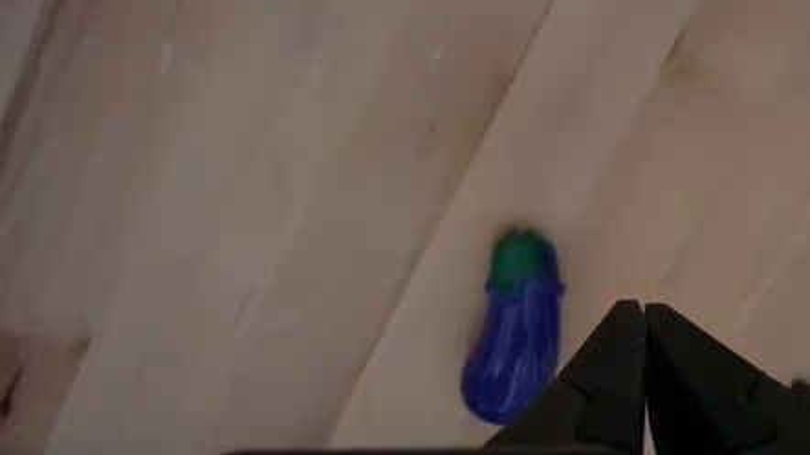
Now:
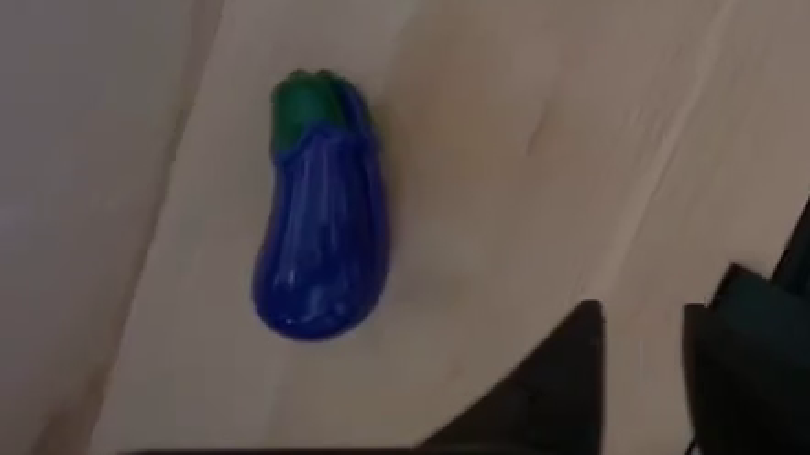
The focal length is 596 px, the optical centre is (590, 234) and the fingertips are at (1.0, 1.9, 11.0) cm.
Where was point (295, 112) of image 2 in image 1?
[509, 263]
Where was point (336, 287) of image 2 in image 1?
[525, 386]
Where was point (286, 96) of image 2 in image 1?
[502, 248]
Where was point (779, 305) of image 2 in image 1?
out of view
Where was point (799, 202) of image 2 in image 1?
out of view
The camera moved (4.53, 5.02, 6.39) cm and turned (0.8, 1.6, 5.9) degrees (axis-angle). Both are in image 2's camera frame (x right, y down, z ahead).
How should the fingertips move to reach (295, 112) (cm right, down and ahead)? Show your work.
Same point in image 1: (509, 263)
Lens distortion: small
With the camera's turn undone = (509, 263) rotated by (-0.8, -1.6, -5.9) degrees = (496, 281)
Parallax in x = 496 - 295 = 201 px
Pixels from centre = 496 - 590 = -94 px
Depth = (focal length * move right - pixels from centre * move ahead) / parallax = (596 * 4.53 - (-94) * 6.39) / 201 = (2699.88 - (-600.66)) / 201 = 3300.54 / 201 = 16.4 cm
Right of the camera = (x - centre x) * depth / focal length = (295 - 590) * 16.4 / 596 = -8.1 cm
Down from the camera = (y - centre y) * depth / focal length = (112 - 234) * 16.4 / 596 = -3.4 cm
Offset = (right, down, depth) - fingertips = (-8.1, -3.4, 16.4) - (1.0, 1.9, 11.0) = (-9.1, -5.3, 5.4) cm
Would the fingertips close on that exact spot? no
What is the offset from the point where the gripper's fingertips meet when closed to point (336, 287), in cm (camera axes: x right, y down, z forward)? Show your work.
Same point in image 1: (525, 386)
Lens distortion: small
With the camera's turn undone = (525, 386) rotated by (-0.8, -1.6, -5.9) degrees = (524, 402)
Parallax in x = 524 - 336 = 188 px
Pixels from centre = 524 - 590 = -66 px
Depth = (focal length * move right - pixels from centre * move ahead) / parallax = (596 * 4.53 - (-66) * 6.39) / 188 = (2699.88 - (-421.74)) / 188 = 3121.62 / 188 = 16.6 cm
Right of the camera = (x - centre x) * depth / focal length = (336 - 590) * 16.6 / 596 = -7.1 cm
Down from the camera = (y - centre y) * depth / focal length = (287 - 234) * 16.6 / 596 = 1.5 cm
Offset = (right, down, depth) - fingertips = (-7.1, 1.5, 16.6) - (1.0, 1.9, 11.0) = (-8.1, -0.4, 5.6) cm
Would the fingertips close on that exact spot? no
